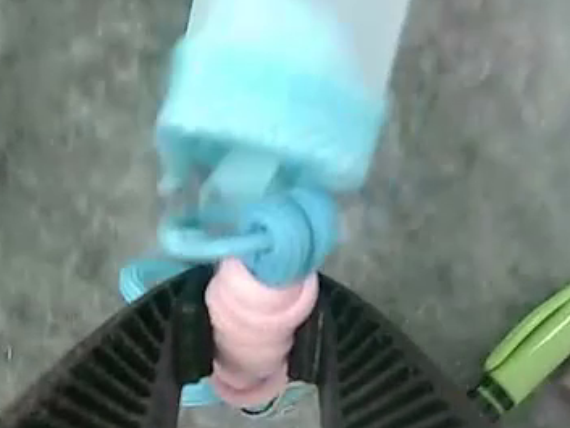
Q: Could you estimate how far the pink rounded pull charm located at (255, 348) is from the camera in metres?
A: 0.119 meters
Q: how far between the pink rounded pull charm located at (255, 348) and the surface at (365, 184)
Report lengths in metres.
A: 0.101 meters
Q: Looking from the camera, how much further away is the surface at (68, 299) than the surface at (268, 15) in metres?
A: 0.070 meters
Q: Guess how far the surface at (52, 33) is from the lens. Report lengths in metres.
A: 0.197 meters
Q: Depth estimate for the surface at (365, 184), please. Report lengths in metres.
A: 0.212 meters
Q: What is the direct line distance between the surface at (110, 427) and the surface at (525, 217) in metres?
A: 0.157 meters
